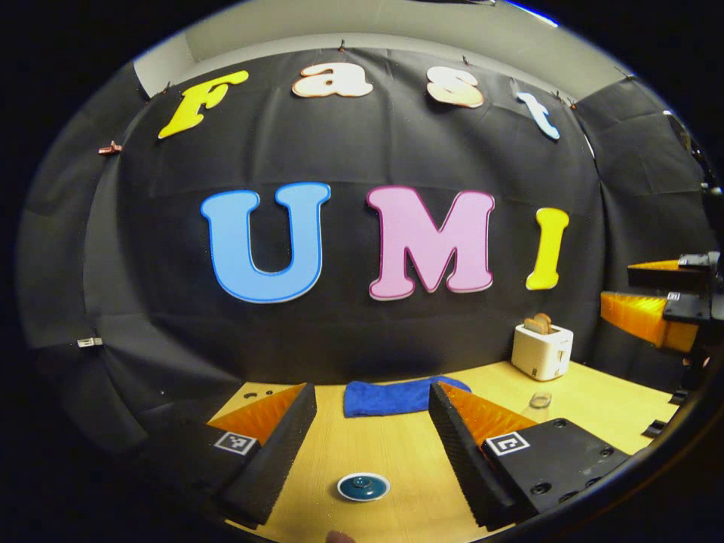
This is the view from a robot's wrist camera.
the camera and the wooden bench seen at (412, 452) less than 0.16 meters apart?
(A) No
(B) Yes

(A) No

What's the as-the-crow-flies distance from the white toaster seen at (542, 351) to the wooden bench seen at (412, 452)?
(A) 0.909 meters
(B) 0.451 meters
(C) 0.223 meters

(B) 0.451 meters

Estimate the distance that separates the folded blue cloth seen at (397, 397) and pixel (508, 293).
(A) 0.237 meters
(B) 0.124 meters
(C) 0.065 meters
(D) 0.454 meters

(D) 0.454 meters

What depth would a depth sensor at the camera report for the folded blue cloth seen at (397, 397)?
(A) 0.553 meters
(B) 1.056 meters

(A) 0.553 meters

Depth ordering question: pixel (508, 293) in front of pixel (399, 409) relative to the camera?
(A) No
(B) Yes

(A) No

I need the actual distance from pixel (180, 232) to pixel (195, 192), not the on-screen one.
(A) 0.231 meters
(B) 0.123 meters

(B) 0.123 meters

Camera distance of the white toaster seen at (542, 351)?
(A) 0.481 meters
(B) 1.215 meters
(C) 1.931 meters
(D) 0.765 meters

(A) 0.481 meters

